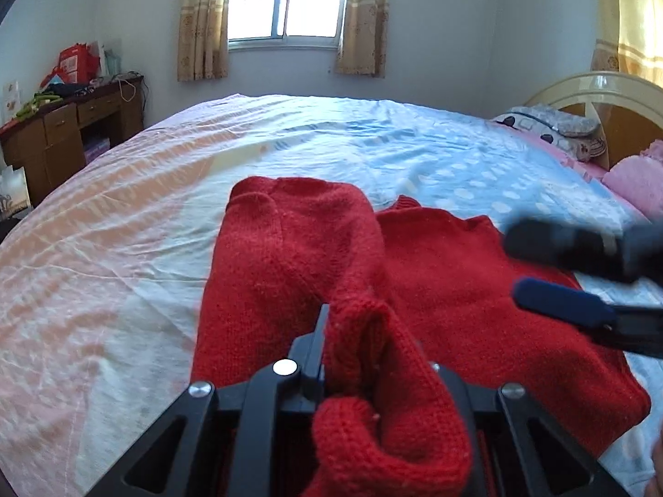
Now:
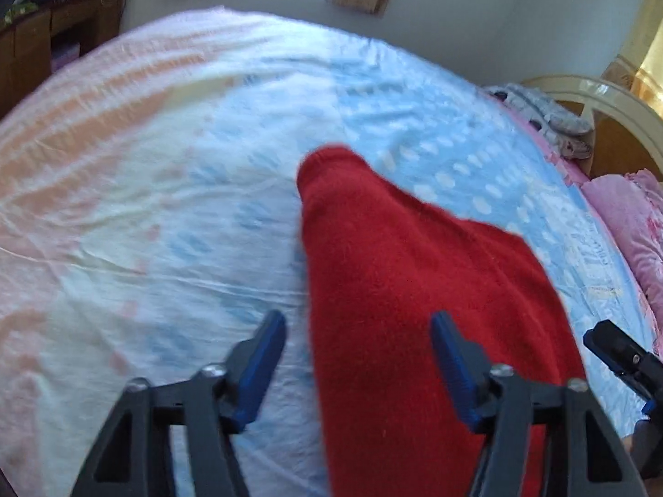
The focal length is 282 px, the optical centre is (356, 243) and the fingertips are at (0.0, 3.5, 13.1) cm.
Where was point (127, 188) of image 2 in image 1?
[190, 227]
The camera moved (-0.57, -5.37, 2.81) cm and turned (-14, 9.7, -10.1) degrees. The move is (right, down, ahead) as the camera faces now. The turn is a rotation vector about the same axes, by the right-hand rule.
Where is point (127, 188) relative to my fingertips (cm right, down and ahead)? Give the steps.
Same point in image 1: (190, 227)
Lens distortion: too large to triangulate
Estimated depth ≈ 15.6 cm
Right of the camera ≈ -17.1 cm
Down from the camera ≈ -4.1 cm
From the fingertips = (right, down, depth) − fingertips = (-17.1, -4.1, 15.6) − (0.0, 3.5, 13.1) = (-17.1, -7.6, 2.5) cm
Between the fingers? no
